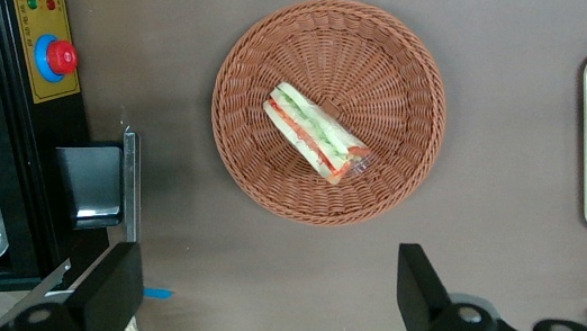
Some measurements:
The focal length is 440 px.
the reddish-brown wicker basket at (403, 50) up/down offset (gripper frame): Up: 6.3 centimetres
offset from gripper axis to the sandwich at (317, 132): Right: 2.8 centimetres; down: 3.1 centimetres
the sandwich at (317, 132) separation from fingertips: 35.2 centimetres
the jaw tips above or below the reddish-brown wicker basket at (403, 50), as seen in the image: Below
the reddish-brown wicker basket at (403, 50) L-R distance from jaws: Right: 13.4 centimetres
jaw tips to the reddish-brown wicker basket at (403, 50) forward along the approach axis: 38.8 centimetres
